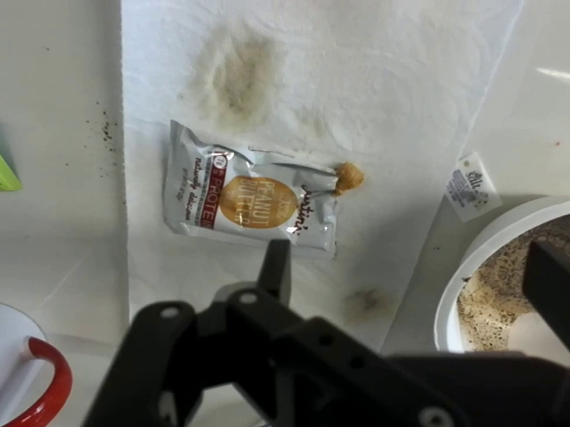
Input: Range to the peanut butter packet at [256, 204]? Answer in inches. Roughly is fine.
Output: 10in.
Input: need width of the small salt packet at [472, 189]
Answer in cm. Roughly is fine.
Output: 3cm.
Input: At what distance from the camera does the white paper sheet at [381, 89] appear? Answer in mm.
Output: 226mm.
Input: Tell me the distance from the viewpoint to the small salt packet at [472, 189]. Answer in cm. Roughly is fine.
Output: 25cm.
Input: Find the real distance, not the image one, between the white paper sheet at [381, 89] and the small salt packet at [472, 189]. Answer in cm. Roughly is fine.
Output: 8cm.
